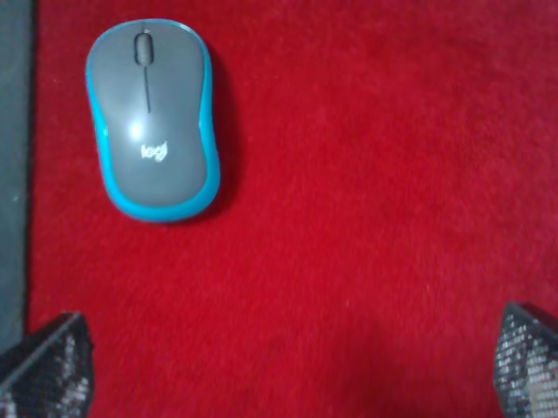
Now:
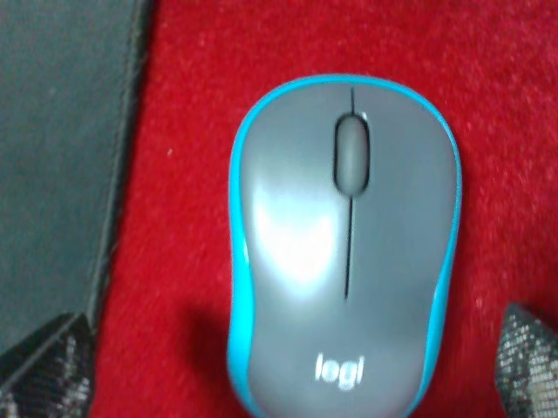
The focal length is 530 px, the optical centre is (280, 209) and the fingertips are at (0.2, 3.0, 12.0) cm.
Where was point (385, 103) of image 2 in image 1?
[160, 26]
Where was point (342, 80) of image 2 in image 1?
[138, 21]
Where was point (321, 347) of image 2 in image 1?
[142, 141]
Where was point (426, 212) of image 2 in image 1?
[185, 71]
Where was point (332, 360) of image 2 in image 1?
[150, 147]
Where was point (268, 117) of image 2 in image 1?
[101, 45]
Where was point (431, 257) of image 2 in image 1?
[192, 90]
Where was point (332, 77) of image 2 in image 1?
[133, 22]
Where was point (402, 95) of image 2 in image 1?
[169, 22]
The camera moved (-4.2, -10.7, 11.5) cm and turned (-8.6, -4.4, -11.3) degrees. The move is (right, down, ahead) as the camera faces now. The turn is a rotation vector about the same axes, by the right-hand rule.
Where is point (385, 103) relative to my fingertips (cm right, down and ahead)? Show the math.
Match in image 1: (160, 26)
Lens distortion: small
Corrected for the turn = (160, 26) rotated by (8.6, 4.4, 11.3) degrees = (243, -83)
Shift in y = -83 - 103 = -186 px
Pixels from centre = -83 - 209 = -292 px
Depth = (focal length × move down - pixels from centre × move ahead) / shift = (530 × (-10.7) - (-292) × 11.5) / (-186) = (-5671 - (-3358)) / (-186) = -2313 / (-186) = 12.4 cm
Right of the camera = (x - centre x) × depth / focal length = (385 - 280) × 12.4 / 530 = 2.5 cm
Down from the camera = (y - centre y) × depth / focal length = (103 - 209) × 12.4 / 530 = -2.5 cm
Offset = (right, down, depth) - fingertips = (2.5, -2.5, 12.4) - (0.2, 3.0, 12.0) = (2.3, -5.5, 0.4) cm
Between the fingers? no
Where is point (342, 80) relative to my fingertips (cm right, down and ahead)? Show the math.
Match in image 1: (138, 21)
Lens distortion: small
Corrected for the turn = (138, 21) rotated by (8.6, 4.4, 11.3) degrees = (222, -92)
Shift in y = -92 - 80 = -172 px
Pixels from centre = -92 - 209 = -301 px
Depth = (focal length × move down - pixels from centre × move ahead) / shift = (530 × (-10.7) - (-301) × 11.5) / (-172) = (-5671 - (-3461.5)) / (-172) = -2209.5 / (-172) = 12.8 cm
Right of the camera = (x - centre x) × depth / focal length = (342 - 280) × 12.8 / 530 = 1.5 cm
Down from the camera = (y - centre y) × depth / focal length = (80 - 209) × 12.8 / 530 = -3.1 cm
Offset = (right, down, depth) - fingertips = (1.5, -3.1, 12.8) - (0.2, 3.0, 12.0) = (1.3, -6.1, 0.8) cm
Between the fingers? no
